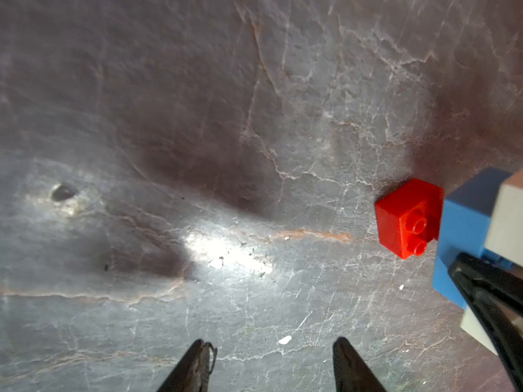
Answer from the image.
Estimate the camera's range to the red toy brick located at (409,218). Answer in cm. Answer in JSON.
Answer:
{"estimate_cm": 13}
